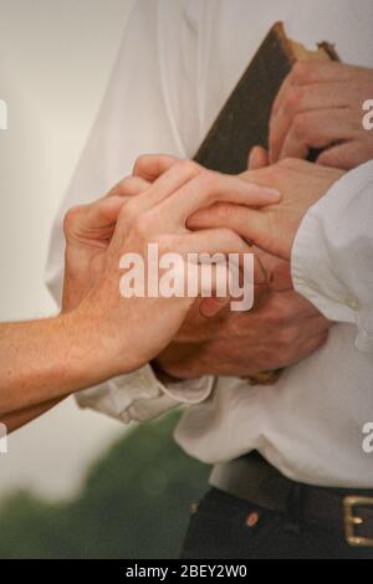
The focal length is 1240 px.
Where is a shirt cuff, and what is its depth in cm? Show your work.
Pixel: (143, 395)
Opposite edges: (77, 401), (211, 389)
Apparent span = sqrt((211 - 77)**2 + (401 - 389)**2) = 135 px
Physical span ~ 9.9 cm
Depth = focal length * physical span / apparent span = 1240 * 9.9 / 135 = 90.9 cm
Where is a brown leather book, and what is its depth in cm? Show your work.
Pixel: (254, 114)
Opposite edges: (249, 378), (276, 22)
Apparent span = sqrt((276 - 249)**2 + (378 - 22)**2) = 357 px
Physical span ~ 24.7 cm
Depth = focal length * physical span / apparent span = 1240 * 24.7 / 357 = 85.8 cm
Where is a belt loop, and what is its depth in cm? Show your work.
Pixel: (295, 507)
Opposite edges: (295, 532), (296, 482)
Apparent span = sqrt((296 - 295)**2 + (532 - 482)**2) = 50 px
Physical span ~ 3.3 cm
Depth = focal length * physical span / apparent span = 1240 * 3.3 / 50 = 81.8 cm
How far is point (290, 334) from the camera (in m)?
0.829
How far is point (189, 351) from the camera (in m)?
0.876
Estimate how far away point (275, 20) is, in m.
0.857
